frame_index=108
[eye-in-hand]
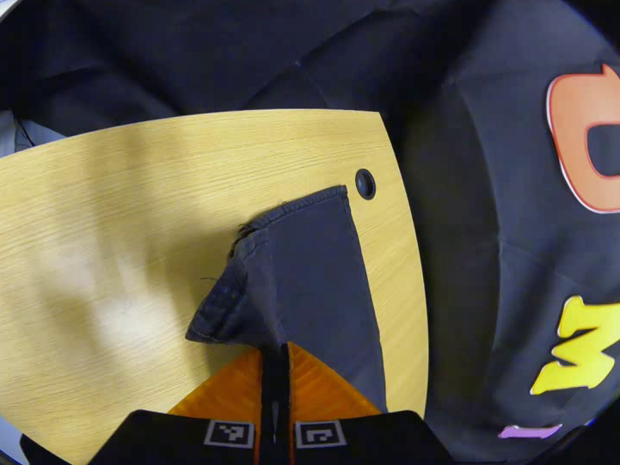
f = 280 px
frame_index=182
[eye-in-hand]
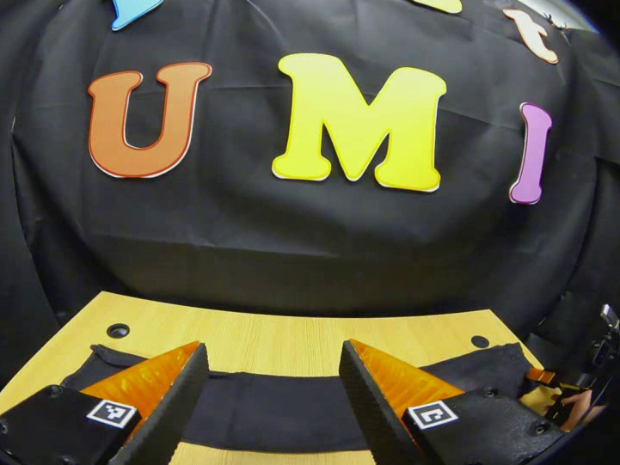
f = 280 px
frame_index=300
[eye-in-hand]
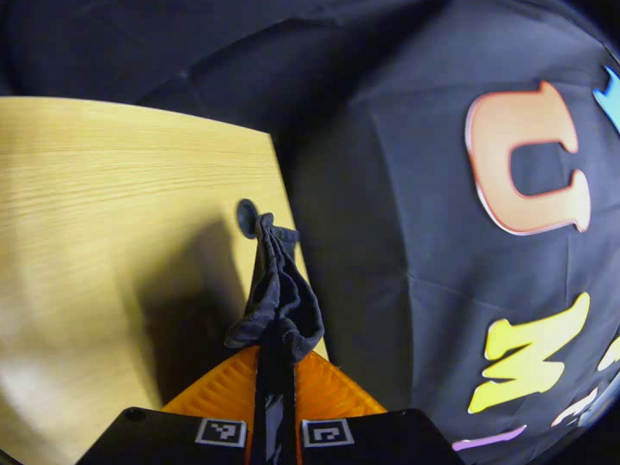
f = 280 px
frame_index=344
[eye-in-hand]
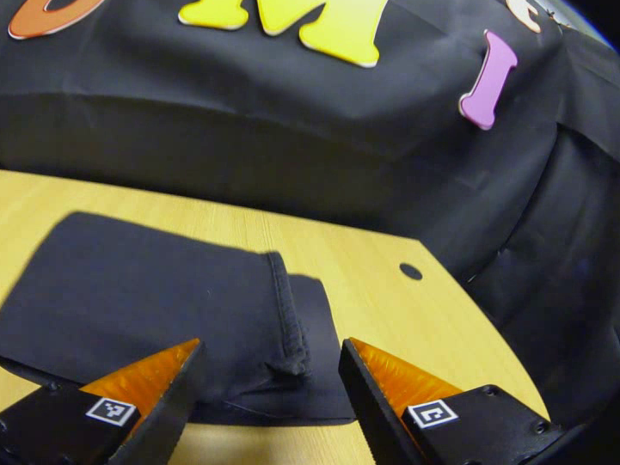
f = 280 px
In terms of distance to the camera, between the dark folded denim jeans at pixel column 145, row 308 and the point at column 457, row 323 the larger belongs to the point at column 457, row 323.
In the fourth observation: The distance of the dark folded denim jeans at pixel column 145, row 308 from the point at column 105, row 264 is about 8.6 cm.
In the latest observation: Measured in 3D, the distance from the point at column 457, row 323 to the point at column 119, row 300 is 54.6 cm.
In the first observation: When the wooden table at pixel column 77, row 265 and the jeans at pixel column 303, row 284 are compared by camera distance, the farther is the jeans.
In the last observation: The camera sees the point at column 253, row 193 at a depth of 51.9 cm.
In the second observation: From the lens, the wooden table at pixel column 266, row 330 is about 57.9 cm away.
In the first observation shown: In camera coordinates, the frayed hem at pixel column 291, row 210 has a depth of 30.9 cm.
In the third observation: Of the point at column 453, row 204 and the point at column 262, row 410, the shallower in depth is the point at column 262, row 410.
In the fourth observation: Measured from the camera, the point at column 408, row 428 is 6.4 cm away.
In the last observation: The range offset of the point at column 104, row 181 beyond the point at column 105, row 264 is 14.7 cm.
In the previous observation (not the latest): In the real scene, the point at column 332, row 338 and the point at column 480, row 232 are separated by 37.9 cm, point to point.
